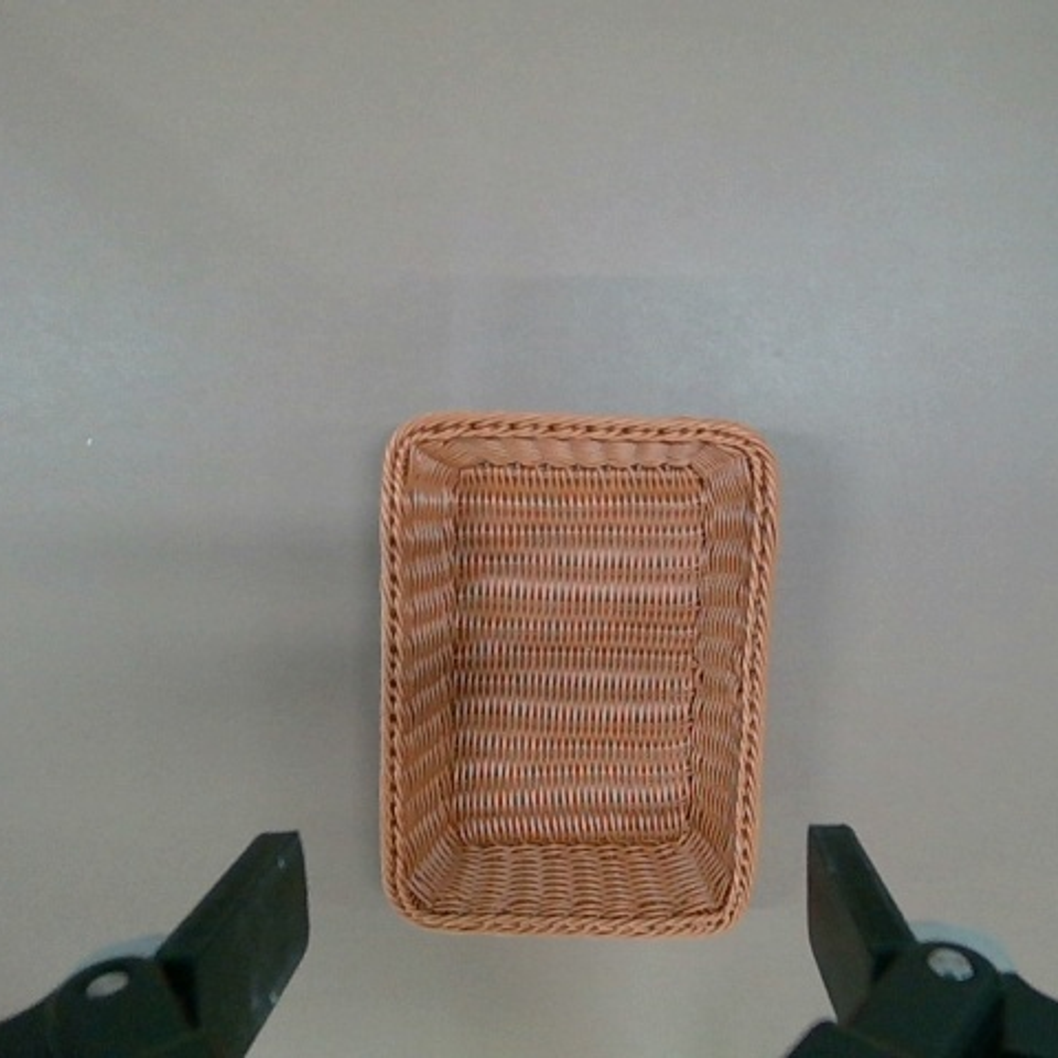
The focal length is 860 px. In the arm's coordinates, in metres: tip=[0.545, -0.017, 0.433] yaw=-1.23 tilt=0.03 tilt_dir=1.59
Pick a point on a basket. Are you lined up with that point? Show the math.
Basket: pixel (576, 563)
Where the gripper would land: (607, 553)
Error right in the image ≈ -0.022 m
Error up in the image ≈ -0.007 m
Image right, in the arm's axes = (cos(yaw), sin(yaw)) = (cos(-1.23), sin(-1.23)) = (0.334, -0.942)
Image up, in the arm's axes = (-sin(yaw), cos(yaw)) = (0.942, 0.334)
Move = error right · image right + error up · image up = -0.022 · (0.334, -0.942) + (-0.007) · (0.942, 0.334) = (-0.014, 0.018) m
Target = tip + move = (0.545, -0.017) + (-0.014, 0.018) = (0.531, 0.001) m
Length of the move = √((-0.014)² + 0.018²) = 0.023 m
Lined up (within 0.02 m)? 0.023 ≥ 0.02, so no
